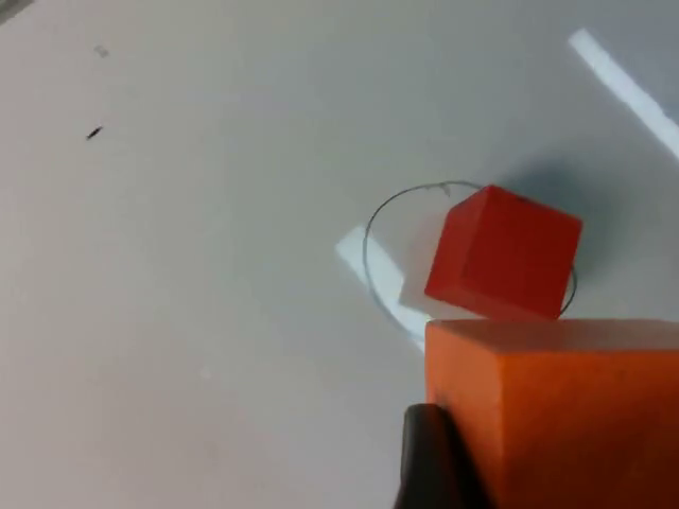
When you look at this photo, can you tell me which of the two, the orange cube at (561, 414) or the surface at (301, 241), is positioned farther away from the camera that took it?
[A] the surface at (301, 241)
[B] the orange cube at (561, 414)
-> A
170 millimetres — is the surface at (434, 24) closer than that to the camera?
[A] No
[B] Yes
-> A
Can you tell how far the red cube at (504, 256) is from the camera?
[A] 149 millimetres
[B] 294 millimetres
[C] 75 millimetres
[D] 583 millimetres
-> B
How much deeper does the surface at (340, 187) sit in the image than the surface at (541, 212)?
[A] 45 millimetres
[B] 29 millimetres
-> A
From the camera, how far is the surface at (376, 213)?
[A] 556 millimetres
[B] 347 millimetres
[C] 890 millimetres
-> B
